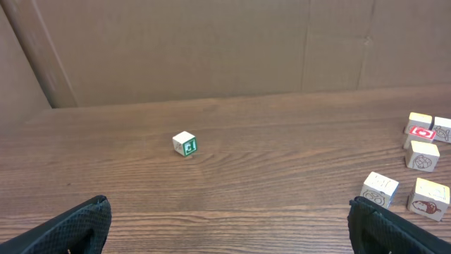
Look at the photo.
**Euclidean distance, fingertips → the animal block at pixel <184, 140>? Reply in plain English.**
The fingertips are 12.0 inches from the animal block at pixel <184, 140>.

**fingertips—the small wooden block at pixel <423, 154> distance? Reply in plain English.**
About 13.9 inches.

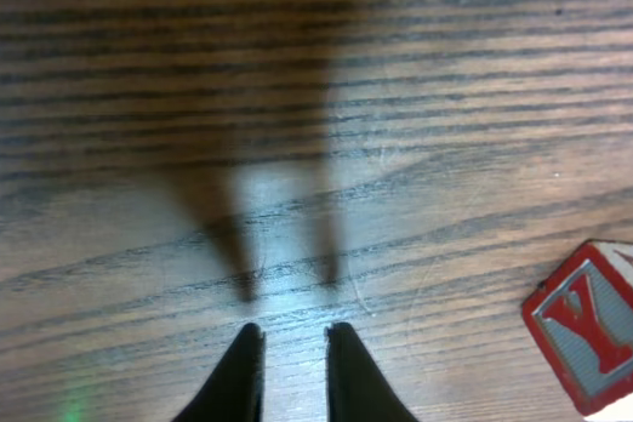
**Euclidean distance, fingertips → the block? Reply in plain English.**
The fingertips are 2.8 inches from the block.

